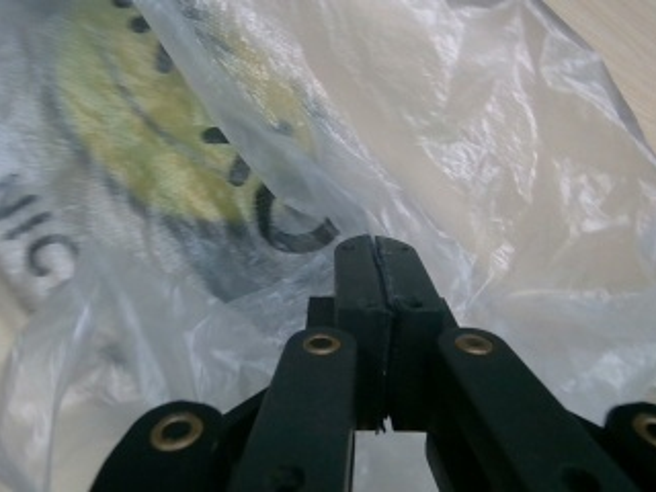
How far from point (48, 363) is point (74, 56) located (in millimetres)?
144

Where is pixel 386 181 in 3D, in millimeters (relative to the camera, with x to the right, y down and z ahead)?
(29, -32, 219)

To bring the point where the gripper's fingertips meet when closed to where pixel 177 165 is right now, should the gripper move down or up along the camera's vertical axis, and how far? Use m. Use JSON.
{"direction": "up", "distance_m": 0.043}

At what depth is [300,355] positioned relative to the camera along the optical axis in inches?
2.79

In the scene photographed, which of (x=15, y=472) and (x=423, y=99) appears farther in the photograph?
(x=423, y=99)

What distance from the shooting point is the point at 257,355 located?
0.17 metres

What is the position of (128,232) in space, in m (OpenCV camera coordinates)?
(-0.085, -0.006, 0.190)

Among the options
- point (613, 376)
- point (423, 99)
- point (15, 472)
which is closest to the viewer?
point (15, 472)

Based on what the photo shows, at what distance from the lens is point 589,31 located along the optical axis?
0.28m

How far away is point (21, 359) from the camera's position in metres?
0.16

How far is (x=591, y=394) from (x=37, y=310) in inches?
9.00

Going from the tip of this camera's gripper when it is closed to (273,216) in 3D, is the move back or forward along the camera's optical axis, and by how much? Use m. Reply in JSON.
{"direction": "forward", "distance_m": 0.087}

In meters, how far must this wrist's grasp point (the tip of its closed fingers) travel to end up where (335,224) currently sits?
0.09

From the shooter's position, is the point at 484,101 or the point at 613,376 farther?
the point at 484,101

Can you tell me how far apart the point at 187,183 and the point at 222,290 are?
51 mm

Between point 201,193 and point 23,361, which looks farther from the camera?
point 201,193

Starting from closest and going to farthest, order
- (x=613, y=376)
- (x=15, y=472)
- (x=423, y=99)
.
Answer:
(x=15, y=472), (x=613, y=376), (x=423, y=99)

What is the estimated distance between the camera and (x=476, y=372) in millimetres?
66

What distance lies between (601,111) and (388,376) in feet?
0.80

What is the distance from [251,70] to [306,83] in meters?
0.03

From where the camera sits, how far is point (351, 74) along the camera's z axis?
238 millimetres

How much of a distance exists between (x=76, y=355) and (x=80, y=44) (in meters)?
0.15

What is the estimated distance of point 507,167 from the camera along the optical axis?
230 millimetres

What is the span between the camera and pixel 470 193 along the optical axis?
8.81 inches

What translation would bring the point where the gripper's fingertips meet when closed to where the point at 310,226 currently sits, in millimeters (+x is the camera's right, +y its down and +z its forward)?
(-17, -15, 88)

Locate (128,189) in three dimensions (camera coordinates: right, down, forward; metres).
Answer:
(-0.087, -0.025, 0.194)

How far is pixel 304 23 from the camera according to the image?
0.24 metres
